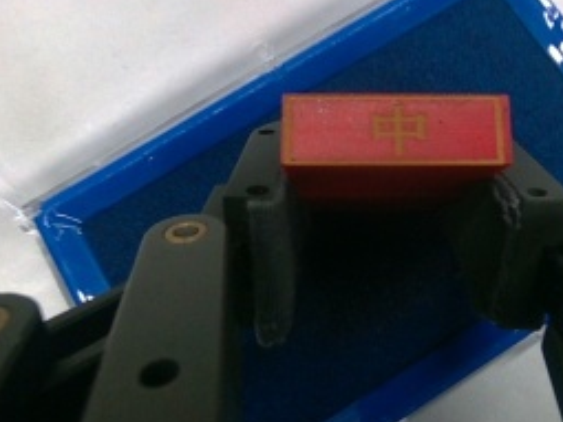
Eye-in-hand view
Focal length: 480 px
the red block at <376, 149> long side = 3.6 cm.
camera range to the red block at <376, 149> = 7.6 cm.
